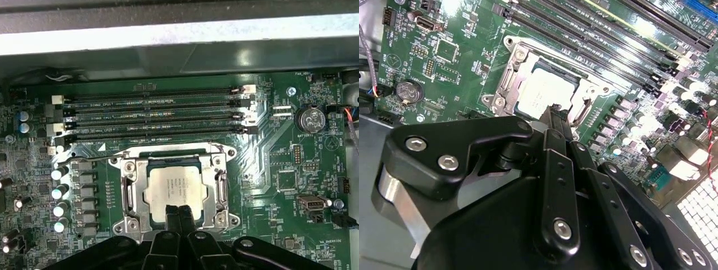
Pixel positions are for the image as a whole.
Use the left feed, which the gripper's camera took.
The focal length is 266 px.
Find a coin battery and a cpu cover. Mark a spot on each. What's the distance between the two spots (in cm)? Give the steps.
Coin battery: pixel (311, 117), depth ≈ 21.0 cm
Cpu cover: pixel (131, 192), depth ≈ 20.6 cm
Gap in the image plane ≈ 15.5 cm
Depth gap = 21.0 - 20.6 = 0.4 cm
Total distance = √(gap in the image plane² + depth gap²) = √(15.5² + 0.4²) = 15.5 cm
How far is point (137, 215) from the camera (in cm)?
20.8
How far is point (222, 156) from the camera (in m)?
0.21
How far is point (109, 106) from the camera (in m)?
0.21
